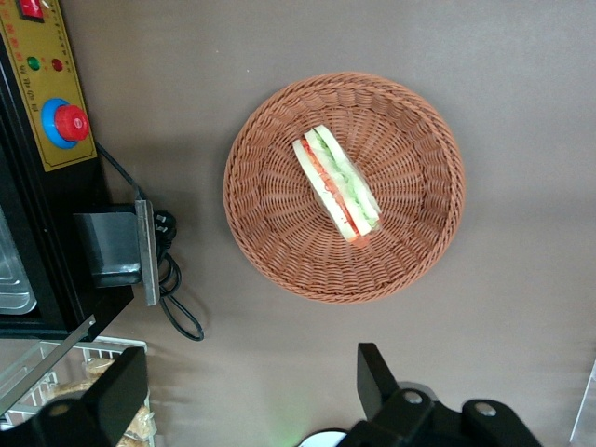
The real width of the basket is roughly 29 centimetres.
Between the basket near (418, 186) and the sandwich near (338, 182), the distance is 14 centimetres.
